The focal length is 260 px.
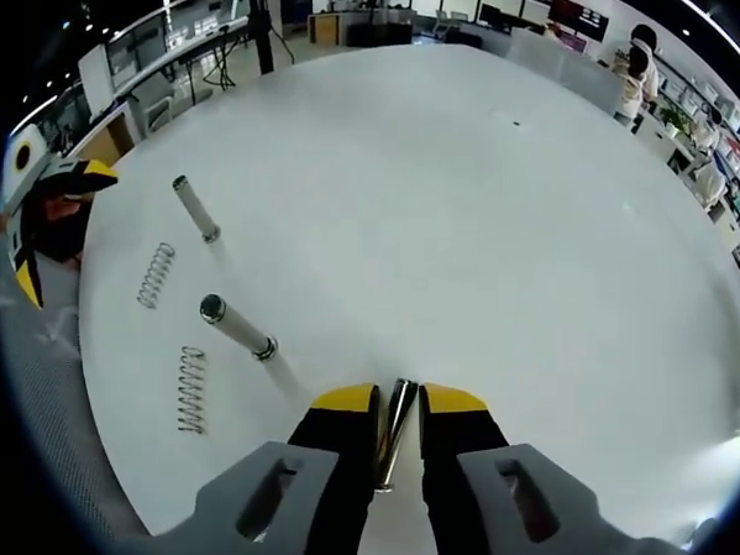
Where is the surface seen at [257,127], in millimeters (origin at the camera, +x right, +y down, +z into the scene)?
(-146, -186, 270)

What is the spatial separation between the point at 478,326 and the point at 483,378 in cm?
3.1

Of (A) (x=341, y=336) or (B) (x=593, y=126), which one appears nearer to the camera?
(A) (x=341, y=336)

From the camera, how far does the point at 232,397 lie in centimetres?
12.3

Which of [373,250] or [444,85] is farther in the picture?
[444,85]

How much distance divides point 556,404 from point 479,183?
18.6cm

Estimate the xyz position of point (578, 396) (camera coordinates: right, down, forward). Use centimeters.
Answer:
(12.9, 7.7, 11.3)

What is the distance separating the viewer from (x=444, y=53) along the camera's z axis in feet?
1.717

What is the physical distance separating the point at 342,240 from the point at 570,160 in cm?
31.5

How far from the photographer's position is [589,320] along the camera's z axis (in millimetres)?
138

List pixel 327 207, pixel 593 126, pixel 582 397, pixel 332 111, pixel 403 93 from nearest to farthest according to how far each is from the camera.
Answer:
pixel 582 397 < pixel 327 207 < pixel 332 111 < pixel 403 93 < pixel 593 126

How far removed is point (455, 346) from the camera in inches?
5.39

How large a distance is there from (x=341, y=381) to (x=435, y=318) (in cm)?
6.3

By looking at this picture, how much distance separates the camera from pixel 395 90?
1.054ft

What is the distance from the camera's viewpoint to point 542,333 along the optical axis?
13.7cm

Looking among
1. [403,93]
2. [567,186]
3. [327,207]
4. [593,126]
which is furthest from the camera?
[593,126]

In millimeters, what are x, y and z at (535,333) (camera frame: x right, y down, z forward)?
(103, 36, 138)

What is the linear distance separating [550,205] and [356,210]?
17.8 centimetres

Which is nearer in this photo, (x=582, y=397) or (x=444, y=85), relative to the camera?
(x=582, y=397)

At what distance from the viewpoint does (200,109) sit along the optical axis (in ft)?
1.146

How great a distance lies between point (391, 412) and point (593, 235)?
235mm

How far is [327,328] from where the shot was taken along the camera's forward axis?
0.473 feet

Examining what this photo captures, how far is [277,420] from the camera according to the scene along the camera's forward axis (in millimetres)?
118
